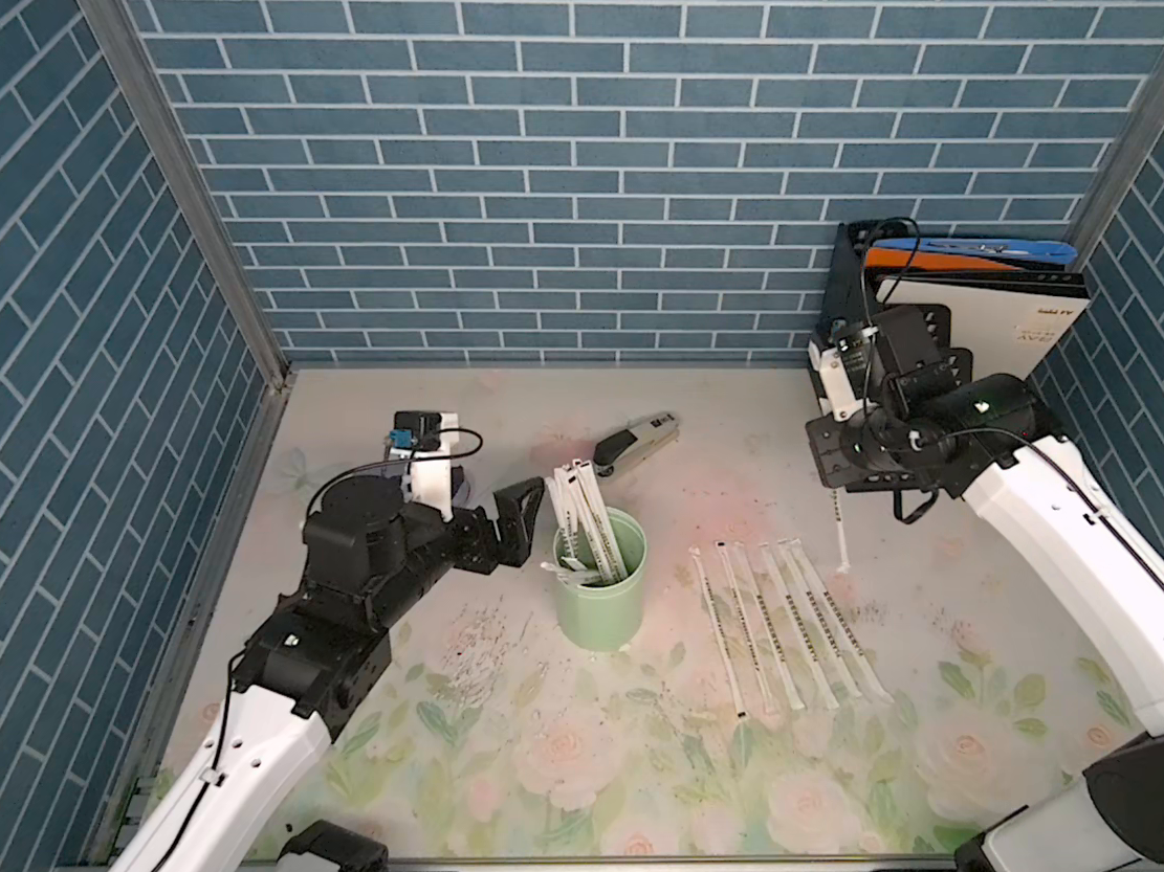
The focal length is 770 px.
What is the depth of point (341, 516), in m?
0.54
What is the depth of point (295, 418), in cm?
118.5
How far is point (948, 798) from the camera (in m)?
0.83
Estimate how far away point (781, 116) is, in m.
0.95
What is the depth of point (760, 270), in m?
1.13
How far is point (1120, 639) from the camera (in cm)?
45.8
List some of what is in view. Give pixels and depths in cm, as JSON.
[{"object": "green cylindrical cup", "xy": [606, 616], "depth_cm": 87.4}, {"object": "blue folder", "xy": [1020, 254], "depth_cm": 97.1}]
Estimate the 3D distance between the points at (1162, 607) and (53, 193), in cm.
100.9
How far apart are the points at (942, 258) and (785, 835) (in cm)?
71.6
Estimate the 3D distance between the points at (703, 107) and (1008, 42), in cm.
35.4
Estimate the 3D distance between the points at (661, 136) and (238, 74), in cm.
51.0
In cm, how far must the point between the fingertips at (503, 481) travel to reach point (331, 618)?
22.4
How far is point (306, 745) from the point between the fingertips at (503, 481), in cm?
30.5
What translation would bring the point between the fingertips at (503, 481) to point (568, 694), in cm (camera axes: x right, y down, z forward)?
5.3, 25.9, 15.8
